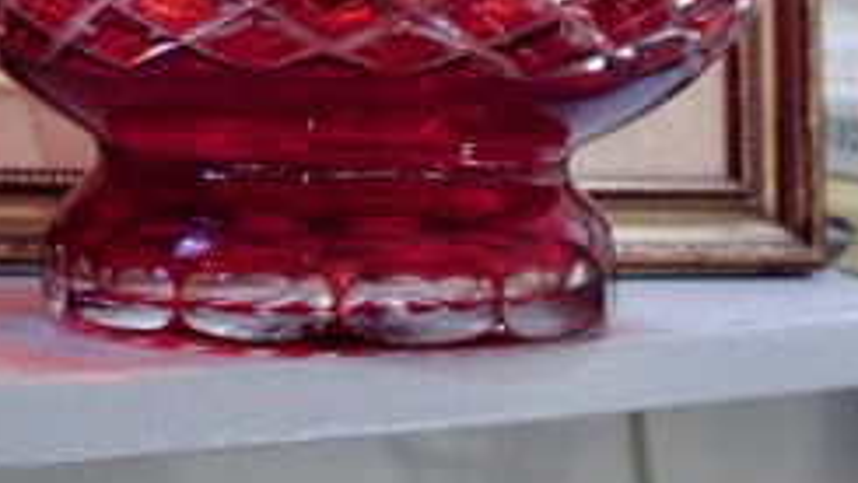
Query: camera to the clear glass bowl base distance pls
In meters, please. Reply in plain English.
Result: From the viewpoint of this photo, the clear glass bowl base is 0.607 m away.
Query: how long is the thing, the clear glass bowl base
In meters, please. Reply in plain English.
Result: A ruler laid along the clear glass bowl base would read about 0.128 m.
